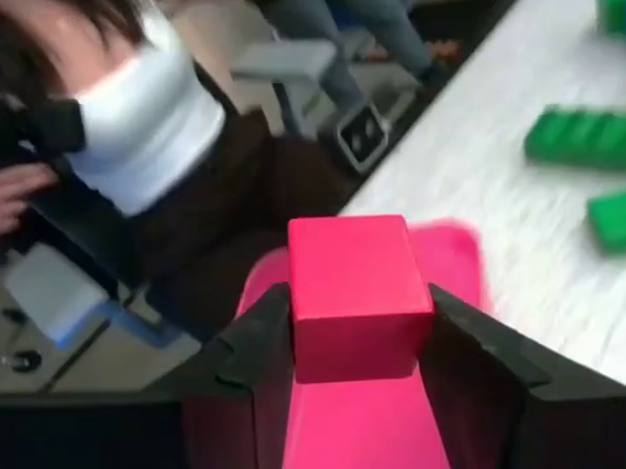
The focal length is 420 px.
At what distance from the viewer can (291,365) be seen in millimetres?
95

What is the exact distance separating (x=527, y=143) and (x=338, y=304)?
9.38 inches

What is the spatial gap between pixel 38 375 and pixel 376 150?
186.7cm

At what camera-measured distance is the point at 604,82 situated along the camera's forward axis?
0.29 metres

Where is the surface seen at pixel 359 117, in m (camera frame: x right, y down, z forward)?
(0.036, -0.091, 0.333)

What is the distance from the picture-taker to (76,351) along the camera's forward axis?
1.67m

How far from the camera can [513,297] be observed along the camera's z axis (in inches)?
9.11

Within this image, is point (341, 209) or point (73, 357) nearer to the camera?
point (341, 209)

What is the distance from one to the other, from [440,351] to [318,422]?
0.572ft

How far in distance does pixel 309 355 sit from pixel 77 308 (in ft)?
2.05

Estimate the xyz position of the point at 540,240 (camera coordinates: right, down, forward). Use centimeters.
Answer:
(13.0, 0.3, 24.5)

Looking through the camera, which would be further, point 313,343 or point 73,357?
point 73,357

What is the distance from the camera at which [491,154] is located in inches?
12.04

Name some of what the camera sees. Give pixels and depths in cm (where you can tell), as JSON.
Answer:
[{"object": "person", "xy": [151, 117]}, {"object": "pink-red tray", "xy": [451, 254], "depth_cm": 19.9}, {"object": "small pink block", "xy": [356, 293], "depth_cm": 9.2}]

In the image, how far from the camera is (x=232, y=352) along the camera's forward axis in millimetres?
69

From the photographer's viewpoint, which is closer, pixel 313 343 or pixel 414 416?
pixel 313 343

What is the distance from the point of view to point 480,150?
31.4cm

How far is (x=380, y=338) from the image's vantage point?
9.3cm
